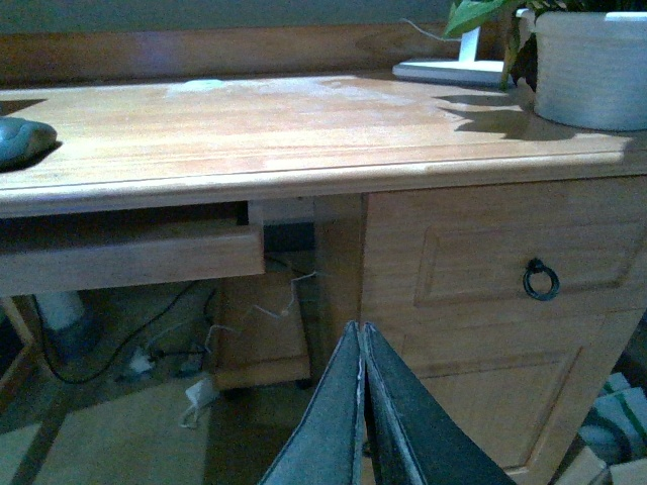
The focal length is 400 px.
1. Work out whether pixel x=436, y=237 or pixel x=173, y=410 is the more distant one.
pixel x=173, y=410
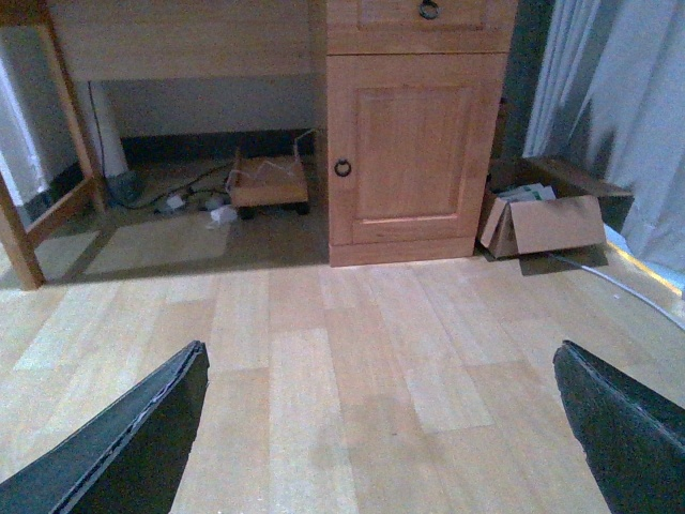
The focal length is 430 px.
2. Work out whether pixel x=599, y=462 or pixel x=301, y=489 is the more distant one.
pixel x=301, y=489
